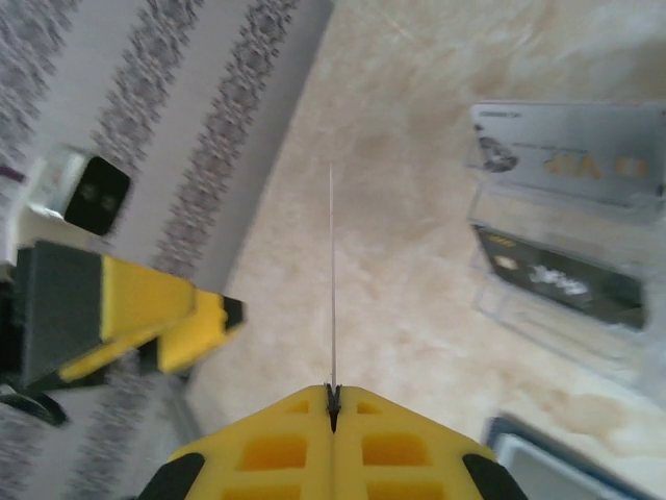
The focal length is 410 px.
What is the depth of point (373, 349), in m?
0.38
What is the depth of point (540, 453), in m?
0.24
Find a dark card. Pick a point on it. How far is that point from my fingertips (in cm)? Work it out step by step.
Where the fingertips would meet: pixel (335, 409), depth ≈ 9.3 cm
Dark card: pixel (586, 286), depth ≈ 19.9 cm
Ahead = object depth - fingertip depth = 19.9 - 9.3 = 10.6 cm
Right of the fingertips ≈ 12.4 cm
Down from the fingertips ≈ -1.9 cm
Total distance = √(ahead² + right² + down²) = √(10.6² + 12.4² + (-1.9)²) = 16.4 cm
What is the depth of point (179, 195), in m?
0.64
